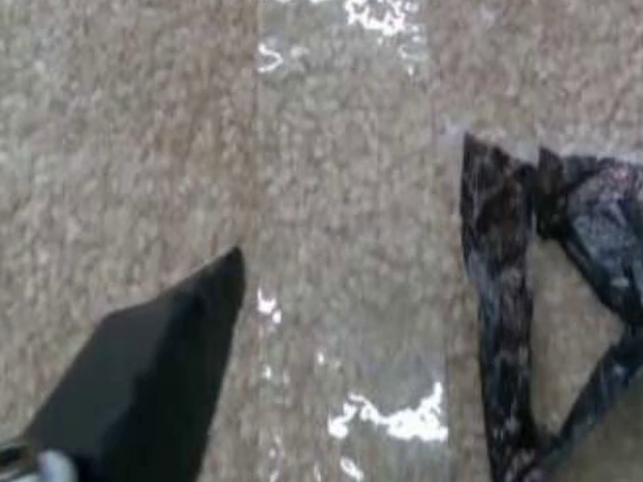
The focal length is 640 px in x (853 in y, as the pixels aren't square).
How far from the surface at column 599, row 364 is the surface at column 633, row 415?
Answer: 1.1cm
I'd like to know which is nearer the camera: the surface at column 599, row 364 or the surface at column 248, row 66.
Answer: the surface at column 599, row 364
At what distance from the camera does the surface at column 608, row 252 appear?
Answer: 12.9cm
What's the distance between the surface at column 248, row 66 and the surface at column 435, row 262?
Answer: 5.9cm
